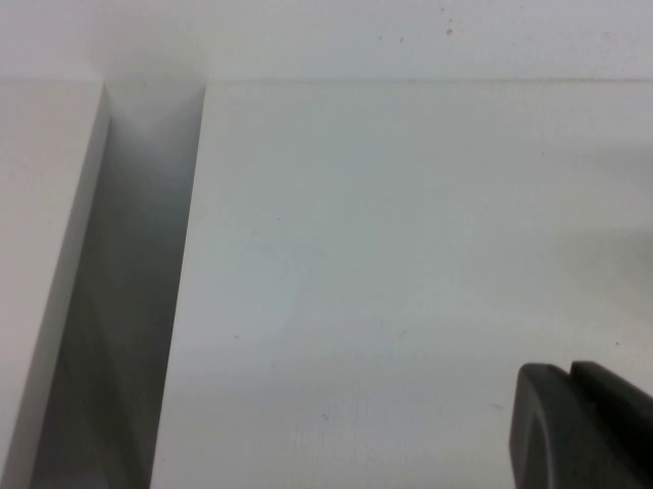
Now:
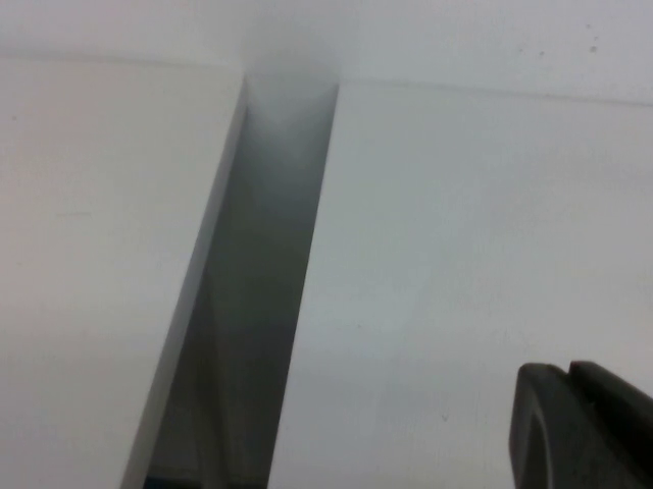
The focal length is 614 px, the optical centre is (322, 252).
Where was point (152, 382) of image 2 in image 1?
[12, 430]
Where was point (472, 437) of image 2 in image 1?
[355, 434]
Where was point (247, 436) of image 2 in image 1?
hidden
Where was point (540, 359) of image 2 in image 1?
[417, 343]
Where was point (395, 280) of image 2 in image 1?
[271, 283]
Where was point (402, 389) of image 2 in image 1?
[283, 396]
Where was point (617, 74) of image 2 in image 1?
[475, 54]
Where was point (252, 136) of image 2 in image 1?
[121, 147]
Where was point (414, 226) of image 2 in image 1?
[289, 225]
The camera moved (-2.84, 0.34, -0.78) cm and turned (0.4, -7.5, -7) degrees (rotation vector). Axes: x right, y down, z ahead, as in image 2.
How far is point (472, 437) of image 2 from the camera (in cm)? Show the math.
Match in image 1: (355, 434)
Lens distortion: small
Corrected for the turn = (355, 434) rotated by (-0.4, 7.5, 7) degrees = (413, 449)
Parallax in x = 413 − 472 = -59 px
Pixels from centre = 413 − 322 = 91 px
Depth = (focal length × move right − pixels from centre × move ahead) ÷ parallax = (614 × (-2.84) − 91 × (-0.78)) ÷ (-59) = (-1743.76 − (-70.98)) ÷ (-59) = -1672.78 ÷ (-59) = 28.4 cm
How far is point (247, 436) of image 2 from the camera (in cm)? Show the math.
Match in image 1: hidden, so can't triangulate
Depth ≈ 91.3 cm
